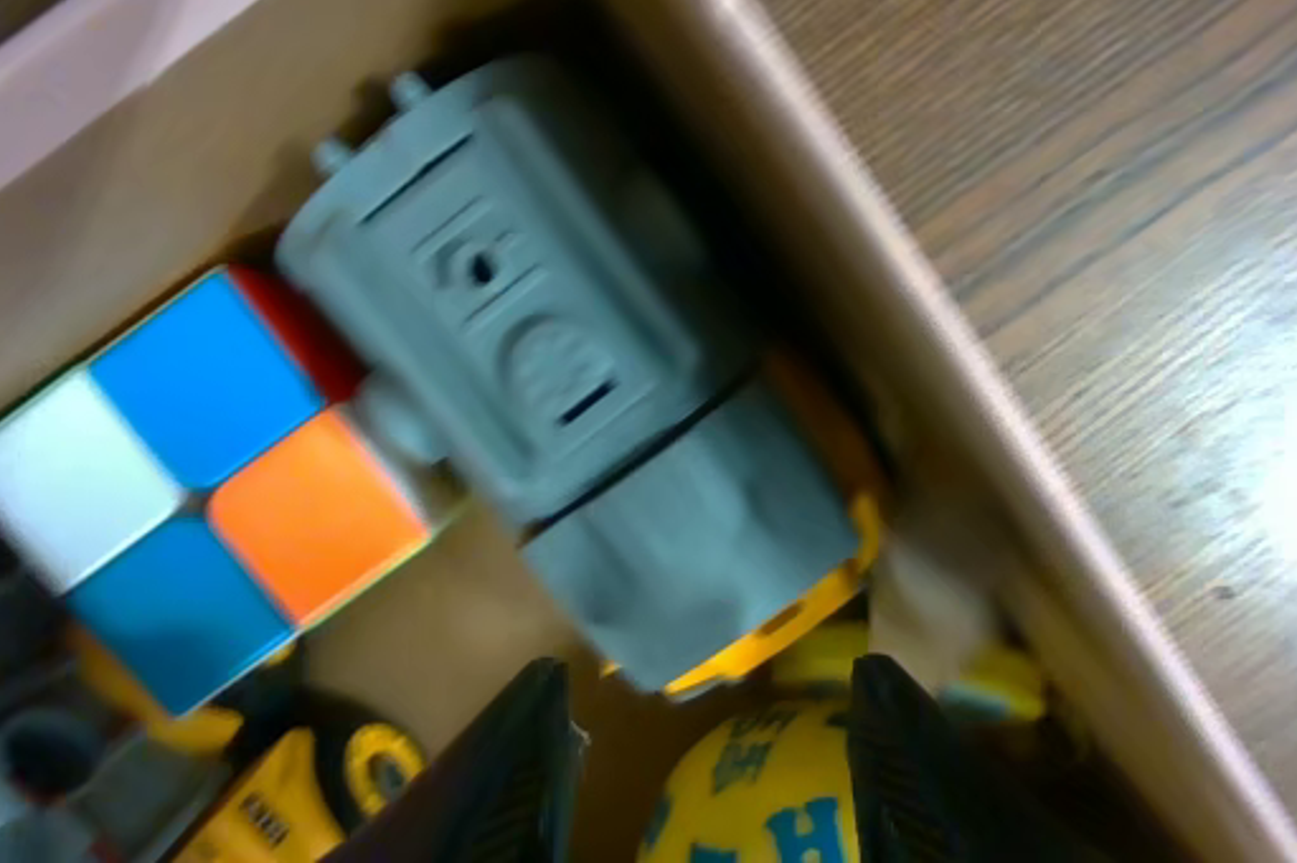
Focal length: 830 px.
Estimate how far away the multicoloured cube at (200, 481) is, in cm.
11.9
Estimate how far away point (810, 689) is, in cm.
15.4
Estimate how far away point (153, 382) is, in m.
0.117
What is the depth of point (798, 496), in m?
0.107
